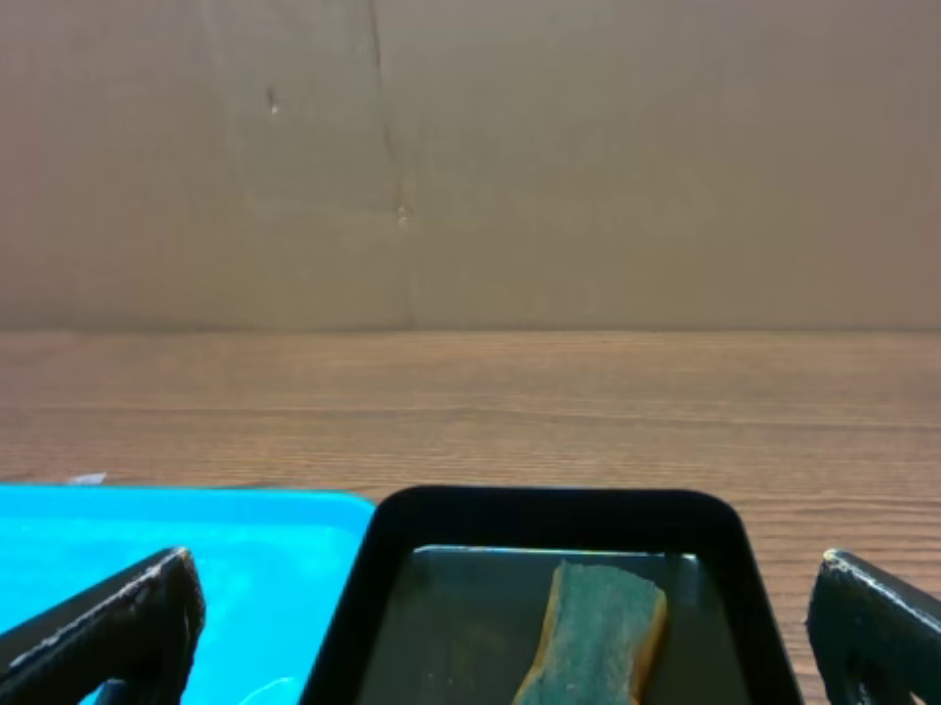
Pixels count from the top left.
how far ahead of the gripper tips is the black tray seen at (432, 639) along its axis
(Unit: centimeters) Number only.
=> 14.8
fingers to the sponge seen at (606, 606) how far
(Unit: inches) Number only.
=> 8.3
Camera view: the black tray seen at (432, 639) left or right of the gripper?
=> left
